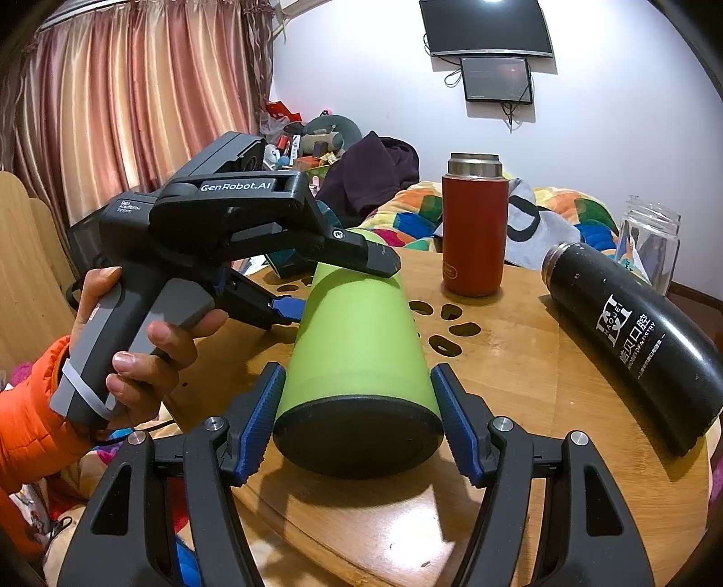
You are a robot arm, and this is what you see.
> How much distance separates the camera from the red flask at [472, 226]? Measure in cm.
21.4 cm
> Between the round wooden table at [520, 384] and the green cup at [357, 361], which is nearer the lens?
the green cup
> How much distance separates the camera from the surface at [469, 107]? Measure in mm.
1285 mm
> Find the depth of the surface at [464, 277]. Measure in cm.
23.9 cm
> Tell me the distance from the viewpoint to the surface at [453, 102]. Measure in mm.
1319 mm
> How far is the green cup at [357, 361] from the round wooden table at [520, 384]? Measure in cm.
12.1 cm
